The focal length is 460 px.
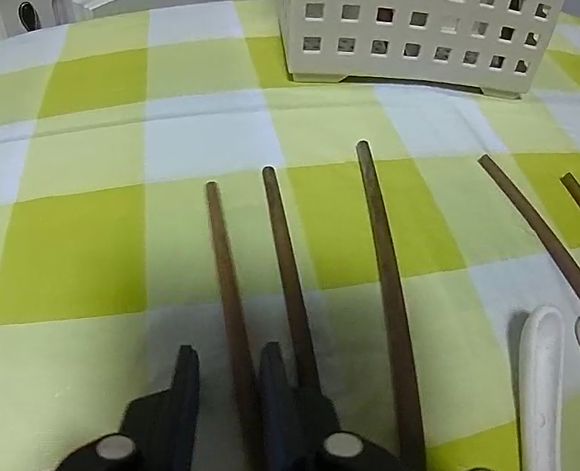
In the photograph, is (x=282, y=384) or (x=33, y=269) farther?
(x=33, y=269)

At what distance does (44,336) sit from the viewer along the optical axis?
5.11 inches

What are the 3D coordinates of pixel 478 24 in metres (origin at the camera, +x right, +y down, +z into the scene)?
(0.097, -0.104, 0.198)

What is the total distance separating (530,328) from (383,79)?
5.94 inches

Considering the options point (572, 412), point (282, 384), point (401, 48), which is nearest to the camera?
point (282, 384)

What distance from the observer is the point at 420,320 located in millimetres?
145

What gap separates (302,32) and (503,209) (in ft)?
0.391

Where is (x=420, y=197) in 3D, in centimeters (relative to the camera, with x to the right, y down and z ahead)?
(5.3, -1.5, 17.9)

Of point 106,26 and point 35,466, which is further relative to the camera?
point 106,26

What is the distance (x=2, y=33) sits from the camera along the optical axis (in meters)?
0.334

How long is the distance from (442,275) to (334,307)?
0.043m

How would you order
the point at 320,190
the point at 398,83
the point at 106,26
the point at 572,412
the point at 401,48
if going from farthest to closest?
the point at 106,26 > the point at 398,83 > the point at 401,48 > the point at 320,190 > the point at 572,412

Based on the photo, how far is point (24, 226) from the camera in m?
0.156

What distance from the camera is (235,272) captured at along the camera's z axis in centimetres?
15.1

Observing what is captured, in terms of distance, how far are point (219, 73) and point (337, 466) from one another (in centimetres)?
20.1

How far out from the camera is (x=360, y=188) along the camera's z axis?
0.589 feet

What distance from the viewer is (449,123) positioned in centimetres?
21.3

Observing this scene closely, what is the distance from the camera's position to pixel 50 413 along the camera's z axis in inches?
4.50

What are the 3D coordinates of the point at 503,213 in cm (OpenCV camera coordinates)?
(9.0, -1.0, 17.8)

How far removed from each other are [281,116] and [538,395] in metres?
0.155

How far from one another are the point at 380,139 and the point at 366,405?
0.119m

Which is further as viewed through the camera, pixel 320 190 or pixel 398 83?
pixel 398 83

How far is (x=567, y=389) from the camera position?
131 millimetres
